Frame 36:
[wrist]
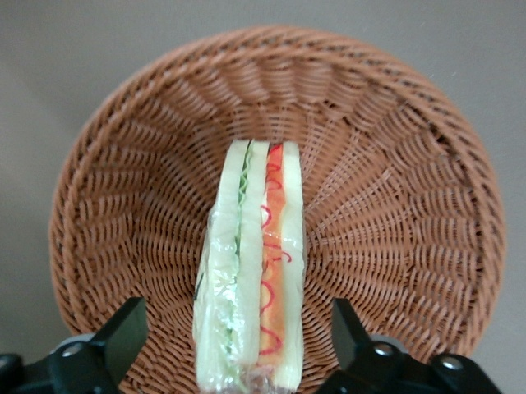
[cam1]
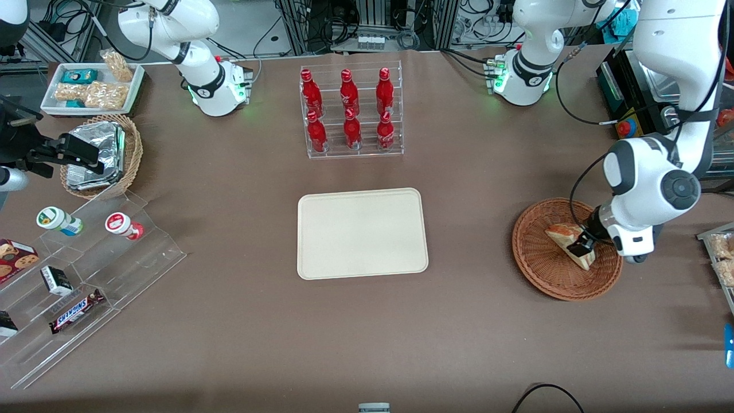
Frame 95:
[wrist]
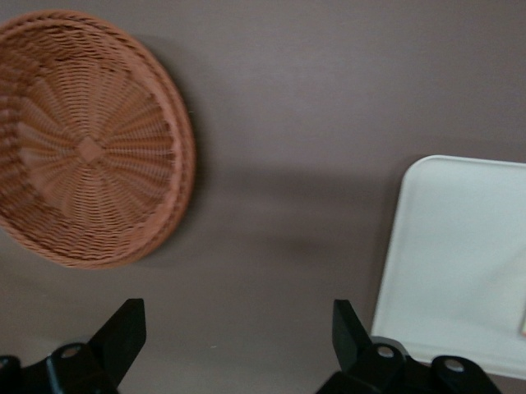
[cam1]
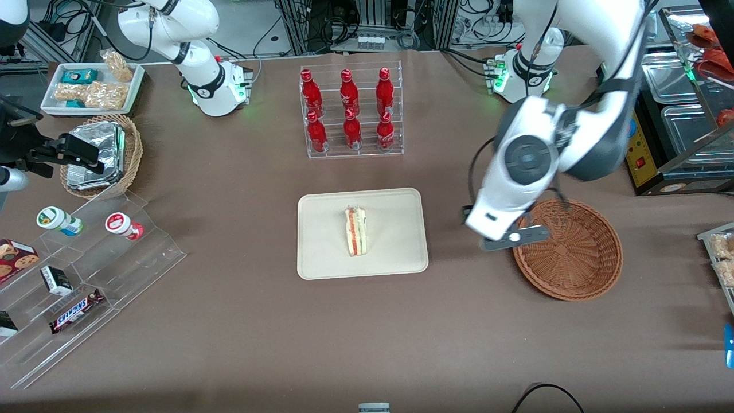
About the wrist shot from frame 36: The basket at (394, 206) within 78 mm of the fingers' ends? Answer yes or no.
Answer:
no
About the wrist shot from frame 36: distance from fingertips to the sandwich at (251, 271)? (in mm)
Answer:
about 18 mm
